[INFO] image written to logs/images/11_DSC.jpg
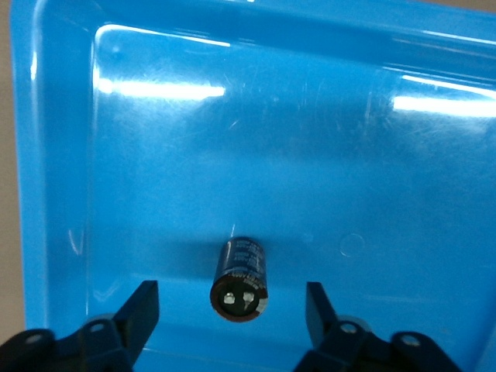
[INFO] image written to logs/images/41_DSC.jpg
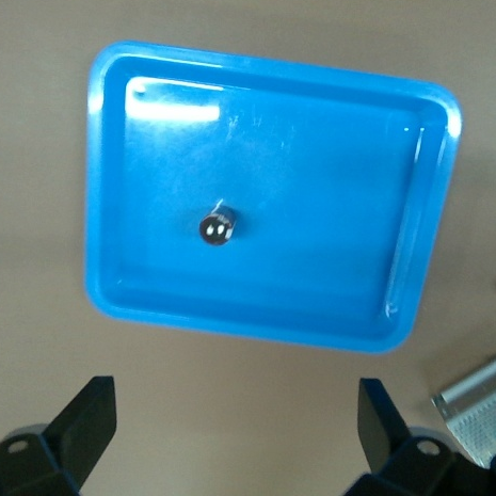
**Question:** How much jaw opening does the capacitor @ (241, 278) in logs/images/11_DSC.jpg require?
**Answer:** 2.8 centimetres

